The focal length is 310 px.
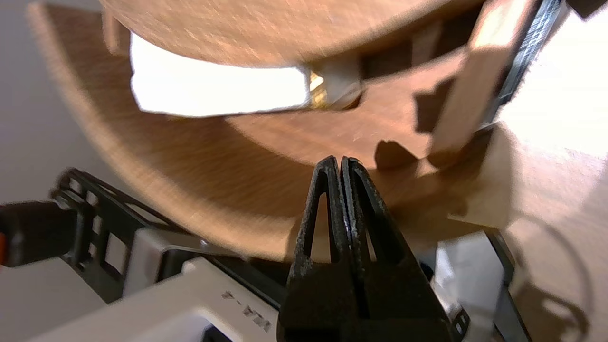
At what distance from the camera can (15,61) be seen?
1.906 feet

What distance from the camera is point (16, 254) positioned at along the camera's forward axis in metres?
0.37

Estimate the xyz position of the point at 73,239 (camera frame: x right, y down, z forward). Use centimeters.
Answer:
(-32.6, 9.4, 42.7)

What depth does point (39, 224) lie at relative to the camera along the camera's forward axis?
15.44 inches

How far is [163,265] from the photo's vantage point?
349 mm

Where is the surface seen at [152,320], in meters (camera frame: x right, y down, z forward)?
(-0.130, 0.126, 0.259)

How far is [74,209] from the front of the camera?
0.43m

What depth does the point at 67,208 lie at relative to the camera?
1.388 ft

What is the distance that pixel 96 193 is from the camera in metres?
0.43

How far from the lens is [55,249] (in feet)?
1.35

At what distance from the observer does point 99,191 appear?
0.42 m

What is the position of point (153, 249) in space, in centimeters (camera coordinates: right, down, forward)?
(-17.6, 8.8, 35.4)

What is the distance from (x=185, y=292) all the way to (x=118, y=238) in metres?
0.18
